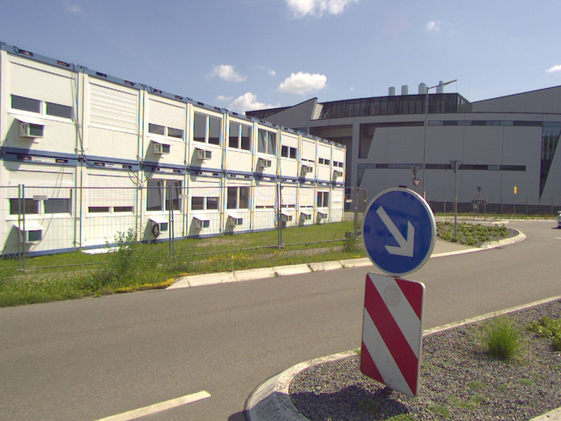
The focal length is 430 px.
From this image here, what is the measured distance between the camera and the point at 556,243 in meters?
15.4

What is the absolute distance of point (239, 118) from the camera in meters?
20.5

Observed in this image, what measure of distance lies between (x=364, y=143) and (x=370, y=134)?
840 cm

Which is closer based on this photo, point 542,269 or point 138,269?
point 138,269

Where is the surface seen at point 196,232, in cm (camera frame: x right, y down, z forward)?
(-363, 88, 1817)

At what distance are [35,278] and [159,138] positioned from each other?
1030 cm

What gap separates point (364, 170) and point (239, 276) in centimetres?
6107

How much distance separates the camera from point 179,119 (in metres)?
17.1

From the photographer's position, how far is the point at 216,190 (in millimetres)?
19296

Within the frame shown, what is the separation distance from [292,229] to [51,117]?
13383mm

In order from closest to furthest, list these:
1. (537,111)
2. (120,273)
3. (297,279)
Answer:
(120,273)
(297,279)
(537,111)

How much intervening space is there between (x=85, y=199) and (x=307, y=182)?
15931 millimetres

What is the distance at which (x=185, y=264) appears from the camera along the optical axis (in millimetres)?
8501

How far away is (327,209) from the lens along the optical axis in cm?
3018

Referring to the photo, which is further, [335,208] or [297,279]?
[335,208]

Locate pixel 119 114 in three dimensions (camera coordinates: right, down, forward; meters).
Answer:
(-5.56, -3.16, 14.48)

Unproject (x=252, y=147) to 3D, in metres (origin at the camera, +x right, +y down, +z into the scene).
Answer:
(-1.44, -3.04, 21.58)

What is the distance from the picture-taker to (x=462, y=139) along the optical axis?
62656mm

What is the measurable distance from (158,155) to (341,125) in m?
60.1

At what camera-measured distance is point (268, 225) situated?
77.0 ft

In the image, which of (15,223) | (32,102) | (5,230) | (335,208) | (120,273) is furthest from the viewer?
(335,208)

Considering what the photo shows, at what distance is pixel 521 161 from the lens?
204ft
